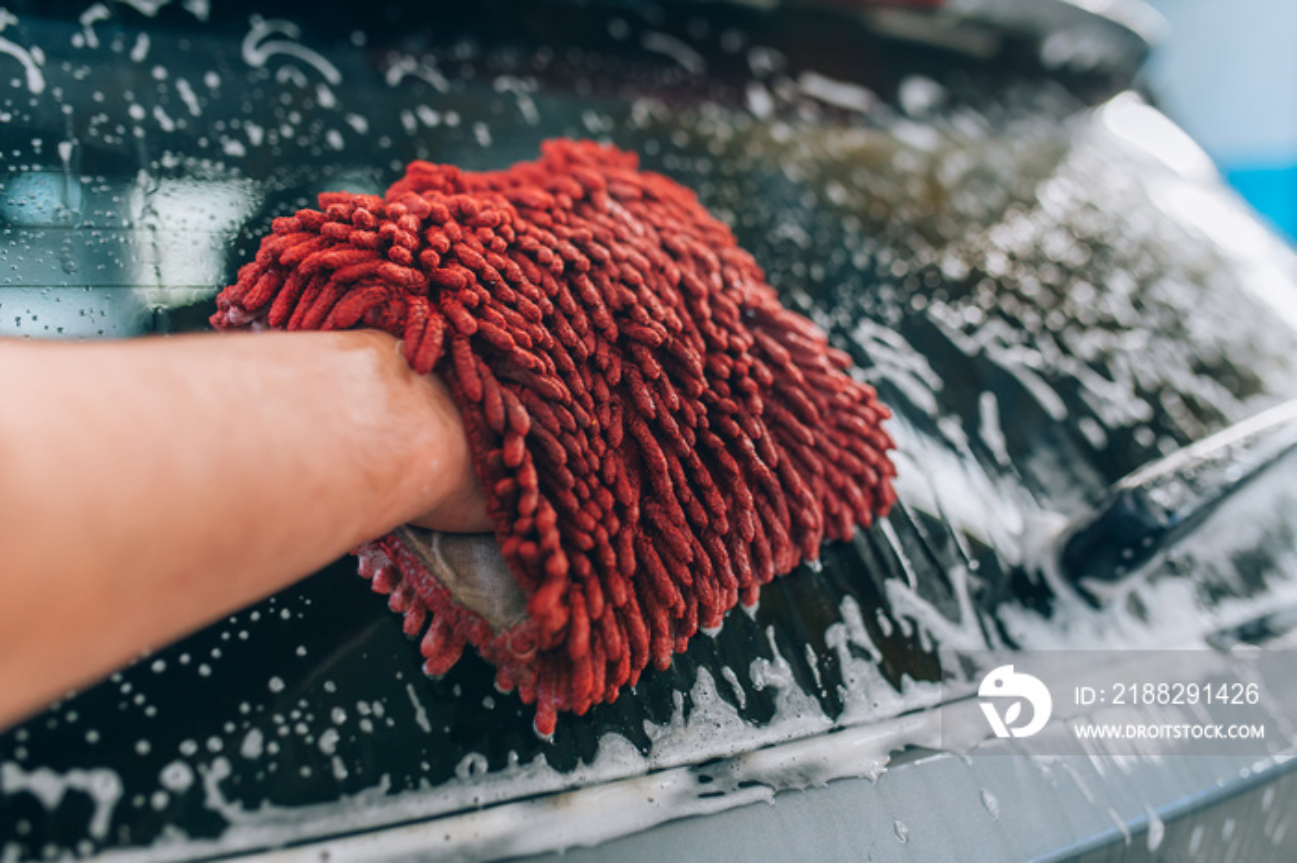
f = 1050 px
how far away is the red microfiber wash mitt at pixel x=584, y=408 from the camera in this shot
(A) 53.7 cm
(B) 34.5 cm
(B)
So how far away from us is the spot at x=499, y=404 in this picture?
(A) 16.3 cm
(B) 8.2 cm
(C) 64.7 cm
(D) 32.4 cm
(D)
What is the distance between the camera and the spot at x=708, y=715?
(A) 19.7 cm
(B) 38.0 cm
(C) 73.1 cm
(B)
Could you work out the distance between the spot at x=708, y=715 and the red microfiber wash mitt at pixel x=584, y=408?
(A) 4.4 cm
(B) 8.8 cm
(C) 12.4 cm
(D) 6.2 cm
(C)
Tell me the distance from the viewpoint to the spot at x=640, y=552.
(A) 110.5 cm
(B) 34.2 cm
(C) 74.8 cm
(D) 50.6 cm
(B)
